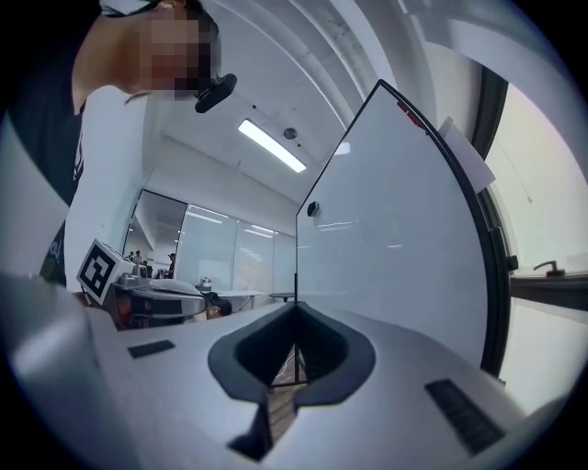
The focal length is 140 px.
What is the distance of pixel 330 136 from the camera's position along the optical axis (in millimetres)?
2105

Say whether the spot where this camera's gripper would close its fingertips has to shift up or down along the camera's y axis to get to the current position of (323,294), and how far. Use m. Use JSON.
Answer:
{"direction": "down", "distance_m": 0.265}

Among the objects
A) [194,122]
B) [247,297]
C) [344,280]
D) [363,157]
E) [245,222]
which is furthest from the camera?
[245,222]

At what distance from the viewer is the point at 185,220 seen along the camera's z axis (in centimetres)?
212.7

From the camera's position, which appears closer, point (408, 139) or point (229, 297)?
point (408, 139)

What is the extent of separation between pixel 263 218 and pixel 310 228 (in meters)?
2.545

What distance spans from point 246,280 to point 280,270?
3.180ft

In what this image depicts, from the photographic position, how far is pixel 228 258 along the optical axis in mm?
2648

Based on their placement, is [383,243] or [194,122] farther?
[194,122]

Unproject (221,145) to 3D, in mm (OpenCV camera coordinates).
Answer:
(-1417, -1690, 2190)

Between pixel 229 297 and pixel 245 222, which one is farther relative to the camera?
pixel 245 222

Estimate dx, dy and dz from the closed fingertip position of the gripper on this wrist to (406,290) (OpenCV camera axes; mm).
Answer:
(269, 82, 157)

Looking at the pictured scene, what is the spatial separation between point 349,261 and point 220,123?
2746 millimetres

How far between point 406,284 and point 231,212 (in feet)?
10.032

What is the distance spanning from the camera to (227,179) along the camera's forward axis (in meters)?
2.736

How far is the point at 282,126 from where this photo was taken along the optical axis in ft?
6.387

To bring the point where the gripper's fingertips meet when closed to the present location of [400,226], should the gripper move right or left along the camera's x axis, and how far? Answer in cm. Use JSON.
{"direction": "right", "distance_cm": 27.0}

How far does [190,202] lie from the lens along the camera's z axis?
7.187ft

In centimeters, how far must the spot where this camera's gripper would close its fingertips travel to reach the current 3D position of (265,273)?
333.4

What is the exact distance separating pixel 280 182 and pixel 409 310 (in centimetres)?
350.7

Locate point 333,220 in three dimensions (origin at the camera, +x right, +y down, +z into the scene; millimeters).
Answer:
(181, -63, 647)

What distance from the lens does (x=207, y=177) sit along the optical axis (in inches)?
95.51

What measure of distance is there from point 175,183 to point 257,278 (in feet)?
8.600

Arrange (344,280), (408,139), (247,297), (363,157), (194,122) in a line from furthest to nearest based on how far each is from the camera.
(247,297) > (194,122) > (344,280) > (363,157) > (408,139)

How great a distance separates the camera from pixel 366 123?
0.406 m

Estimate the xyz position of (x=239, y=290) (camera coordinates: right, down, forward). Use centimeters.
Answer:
(-120.5, 120.6, 269.4)

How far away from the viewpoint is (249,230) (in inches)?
122.15
